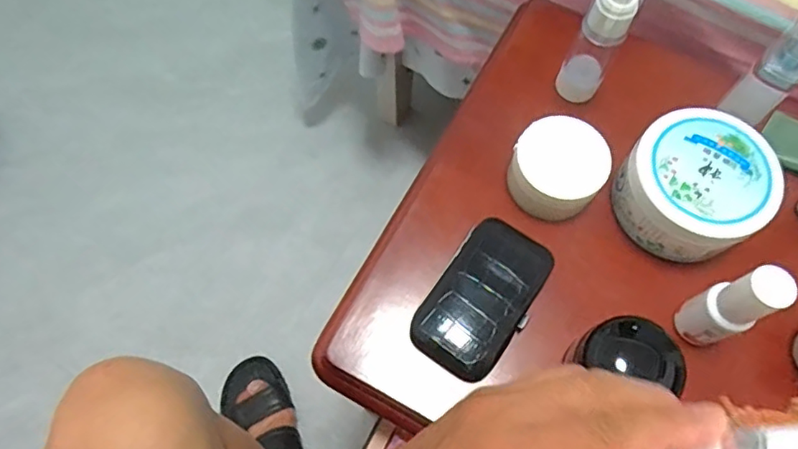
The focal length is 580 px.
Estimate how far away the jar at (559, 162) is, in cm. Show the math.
Opposite edges: (559, 114), (559, 221)
Real size ~ 7.6 cm
Size in pixels = 221 - 114 = 107 px
Depth = focal length * real size / size in pixels = 580 * 7.6 / 107 = 41.2 cm
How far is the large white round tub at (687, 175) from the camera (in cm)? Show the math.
Opposite edges: (611, 188), (786, 187)
Real size ~ 12.2 cm
Size in pixels = sqrt((786 - 611)**2 + (188 - 187)**2) = 175 px
Depth = focal length * real size / size in pixels = 580 * 12.2 / 175 = 40.4 cm
